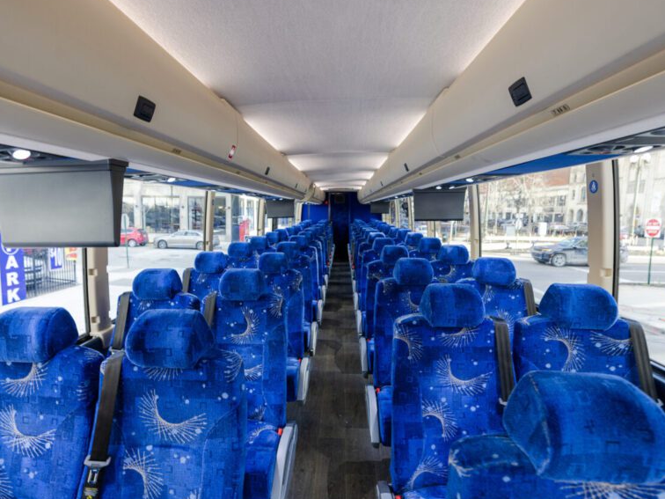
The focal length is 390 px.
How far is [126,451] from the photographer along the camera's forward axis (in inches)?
61.4

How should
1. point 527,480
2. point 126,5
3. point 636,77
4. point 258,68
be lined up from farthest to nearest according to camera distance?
1. point 258,68
2. point 126,5
3. point 636,77
4. point 527,480

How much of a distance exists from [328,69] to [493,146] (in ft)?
3.89

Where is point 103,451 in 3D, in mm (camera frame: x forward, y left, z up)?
(1531, 937, -823)

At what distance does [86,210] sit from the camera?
234cm

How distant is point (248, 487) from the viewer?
1995mm

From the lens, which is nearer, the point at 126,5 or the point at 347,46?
the point at 126,5

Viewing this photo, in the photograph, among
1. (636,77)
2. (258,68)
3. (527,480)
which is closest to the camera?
(527,480)

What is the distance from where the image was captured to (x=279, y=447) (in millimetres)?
2278

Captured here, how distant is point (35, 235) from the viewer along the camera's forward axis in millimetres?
2379

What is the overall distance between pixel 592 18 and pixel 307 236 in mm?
8982

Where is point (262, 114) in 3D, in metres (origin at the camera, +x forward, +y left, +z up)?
(3.92, 0.71, 1.34)

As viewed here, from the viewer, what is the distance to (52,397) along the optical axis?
1.60m

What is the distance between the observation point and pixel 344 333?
6685mm

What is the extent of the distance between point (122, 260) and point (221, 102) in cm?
279

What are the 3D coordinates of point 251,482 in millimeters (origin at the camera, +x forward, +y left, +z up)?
(1990, 427, -1212)

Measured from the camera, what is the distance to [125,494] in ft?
5.00

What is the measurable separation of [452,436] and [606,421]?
140 cm

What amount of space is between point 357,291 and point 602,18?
6422 mm

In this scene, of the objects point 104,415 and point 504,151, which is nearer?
point 104,415

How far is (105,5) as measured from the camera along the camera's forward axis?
1.61 metres

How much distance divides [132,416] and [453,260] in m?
5.07
